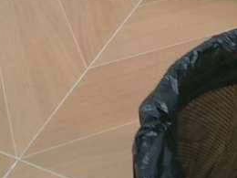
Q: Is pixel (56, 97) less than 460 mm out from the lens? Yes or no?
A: No.
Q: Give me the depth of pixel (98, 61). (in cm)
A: 64.7 cm.
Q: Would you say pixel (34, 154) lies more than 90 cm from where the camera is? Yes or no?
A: No.
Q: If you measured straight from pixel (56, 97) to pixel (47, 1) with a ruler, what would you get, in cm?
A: 27.3 cm.
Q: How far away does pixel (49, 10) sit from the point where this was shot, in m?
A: 0.761 m.
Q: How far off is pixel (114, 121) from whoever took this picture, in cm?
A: 55.4 cm.
